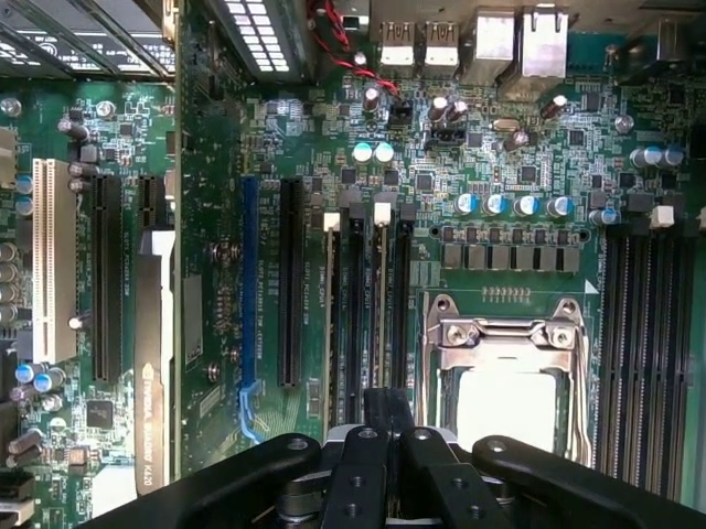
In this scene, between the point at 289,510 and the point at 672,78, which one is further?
the point at 672,78

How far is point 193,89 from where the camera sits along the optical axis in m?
0.127

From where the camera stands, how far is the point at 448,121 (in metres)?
0.189

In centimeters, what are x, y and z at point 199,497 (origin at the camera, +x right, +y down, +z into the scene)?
(-2.9, 4.4, 8.2)

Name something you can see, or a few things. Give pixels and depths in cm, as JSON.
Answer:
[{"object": "processor socket", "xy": [502, 365], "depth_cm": 18.9}, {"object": "similar strip", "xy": [328, 320], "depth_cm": 17.4}]

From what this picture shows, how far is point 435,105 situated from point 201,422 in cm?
14.9

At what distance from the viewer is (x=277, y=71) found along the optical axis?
177 mm

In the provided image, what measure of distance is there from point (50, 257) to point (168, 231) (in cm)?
8.8

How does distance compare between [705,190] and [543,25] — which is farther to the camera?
[705,190]

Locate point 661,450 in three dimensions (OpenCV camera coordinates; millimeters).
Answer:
(140, 82, 194)

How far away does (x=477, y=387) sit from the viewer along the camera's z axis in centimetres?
18.8

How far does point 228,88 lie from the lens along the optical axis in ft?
0.517

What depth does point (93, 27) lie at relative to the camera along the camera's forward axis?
148 mm

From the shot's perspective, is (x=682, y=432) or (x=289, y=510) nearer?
(x=289, y=510)

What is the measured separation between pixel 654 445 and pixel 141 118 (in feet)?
0.896

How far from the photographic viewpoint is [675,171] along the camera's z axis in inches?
7.54

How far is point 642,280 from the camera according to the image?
190 millimetres

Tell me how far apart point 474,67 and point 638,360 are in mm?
146
